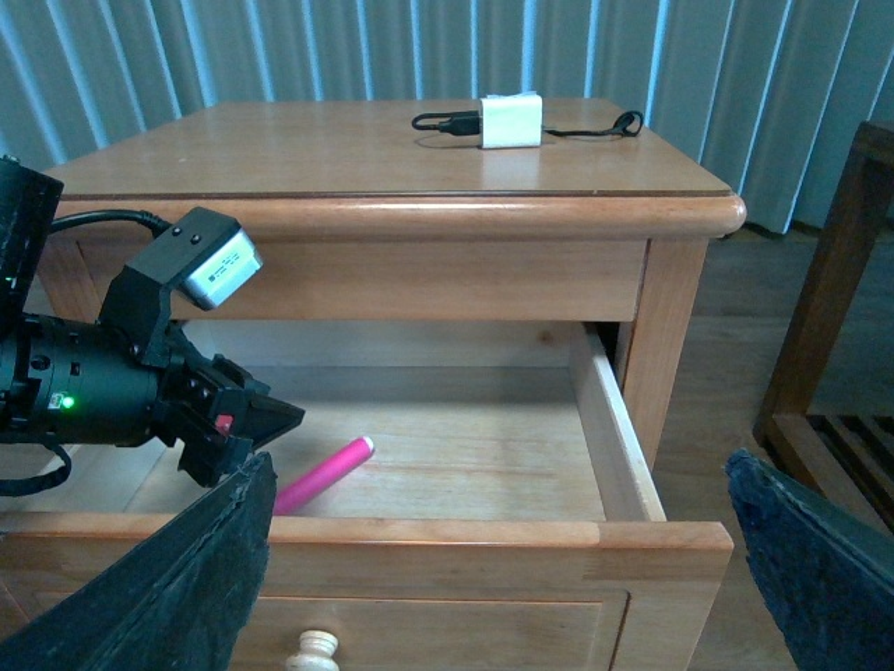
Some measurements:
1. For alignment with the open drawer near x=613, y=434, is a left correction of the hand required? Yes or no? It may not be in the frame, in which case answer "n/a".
no
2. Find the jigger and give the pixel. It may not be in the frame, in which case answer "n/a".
n/a
